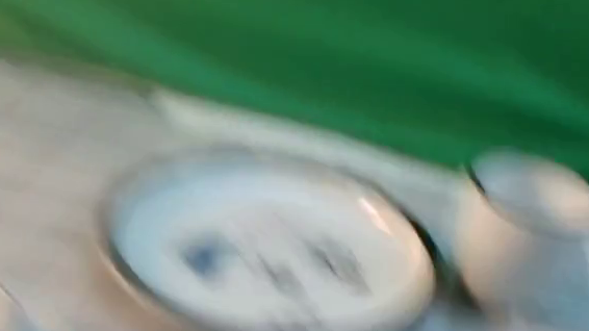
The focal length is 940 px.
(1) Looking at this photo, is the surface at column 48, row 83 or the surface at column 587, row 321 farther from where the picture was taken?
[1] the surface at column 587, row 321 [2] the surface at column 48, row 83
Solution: 2
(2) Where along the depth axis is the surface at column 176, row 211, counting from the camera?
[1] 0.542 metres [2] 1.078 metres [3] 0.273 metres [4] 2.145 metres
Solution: 1
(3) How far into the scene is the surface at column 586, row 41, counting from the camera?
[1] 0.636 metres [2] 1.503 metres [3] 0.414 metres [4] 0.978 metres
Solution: 1
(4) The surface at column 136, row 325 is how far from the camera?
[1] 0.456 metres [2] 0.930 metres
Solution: 1
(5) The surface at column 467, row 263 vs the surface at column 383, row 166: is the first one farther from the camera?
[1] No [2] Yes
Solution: 1
